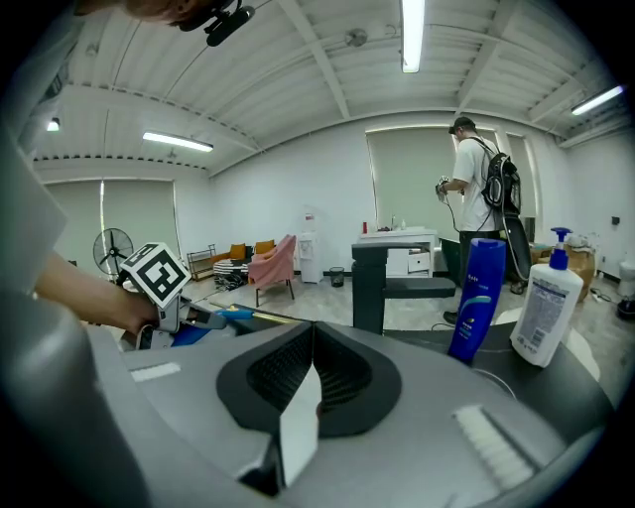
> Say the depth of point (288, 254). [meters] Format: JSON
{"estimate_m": 1.78}
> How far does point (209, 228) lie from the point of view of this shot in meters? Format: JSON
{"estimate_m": 3.05}
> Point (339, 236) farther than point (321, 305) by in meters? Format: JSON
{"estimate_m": 0.64}
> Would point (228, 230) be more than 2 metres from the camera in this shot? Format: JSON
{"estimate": true}
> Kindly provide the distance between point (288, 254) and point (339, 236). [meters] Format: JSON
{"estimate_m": 0.86}
